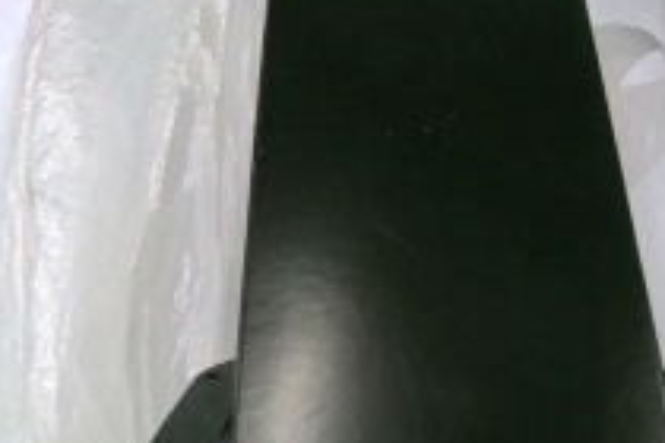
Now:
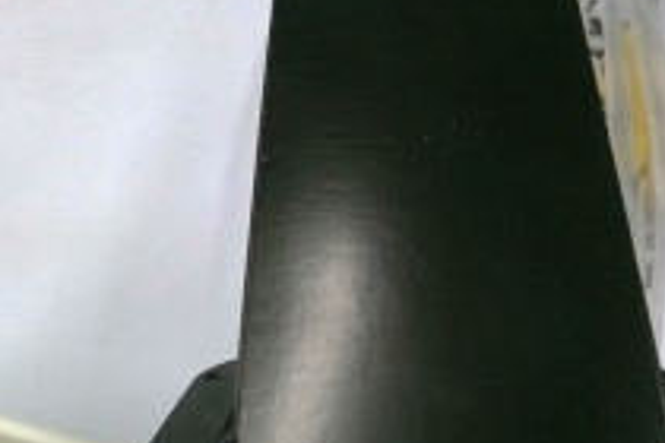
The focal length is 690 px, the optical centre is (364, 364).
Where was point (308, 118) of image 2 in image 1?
moved
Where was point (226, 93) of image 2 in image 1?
out of view
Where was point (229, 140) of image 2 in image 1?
out of view
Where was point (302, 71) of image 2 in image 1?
moved
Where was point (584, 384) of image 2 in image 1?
on the gripper
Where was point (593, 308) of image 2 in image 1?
on the gripper
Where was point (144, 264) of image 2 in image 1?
out of view
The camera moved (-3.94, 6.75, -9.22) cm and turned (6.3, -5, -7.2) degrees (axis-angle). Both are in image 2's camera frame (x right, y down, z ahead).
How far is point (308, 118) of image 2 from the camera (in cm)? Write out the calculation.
Match in image 1: it moved, so can't triangulate
Depth ≈ 10.5 cm
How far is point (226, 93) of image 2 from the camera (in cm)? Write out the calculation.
Match in image 1: out of view, so can't triangulate
Depth ≈ 37.2 cm
